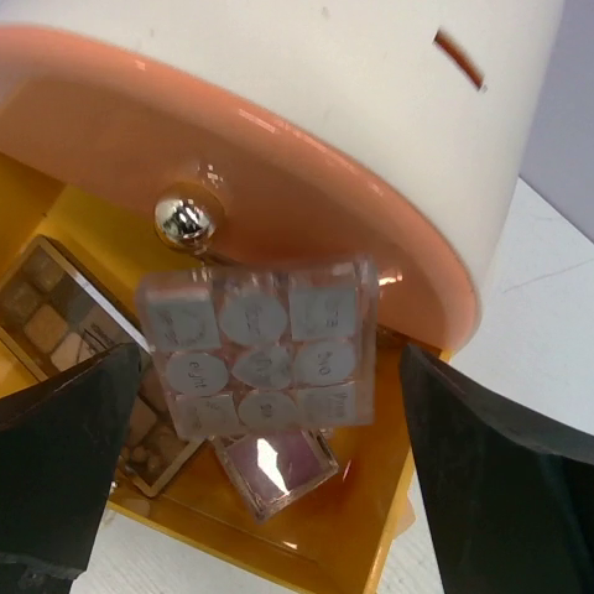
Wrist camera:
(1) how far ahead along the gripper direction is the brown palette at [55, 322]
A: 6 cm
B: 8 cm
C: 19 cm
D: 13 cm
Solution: A
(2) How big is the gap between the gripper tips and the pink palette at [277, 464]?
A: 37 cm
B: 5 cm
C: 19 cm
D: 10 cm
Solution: D
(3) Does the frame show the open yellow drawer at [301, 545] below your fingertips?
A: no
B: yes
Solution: B
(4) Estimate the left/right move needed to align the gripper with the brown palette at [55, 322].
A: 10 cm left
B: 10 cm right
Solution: A
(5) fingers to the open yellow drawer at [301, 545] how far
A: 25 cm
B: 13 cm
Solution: B
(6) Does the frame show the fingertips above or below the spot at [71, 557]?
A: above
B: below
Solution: A
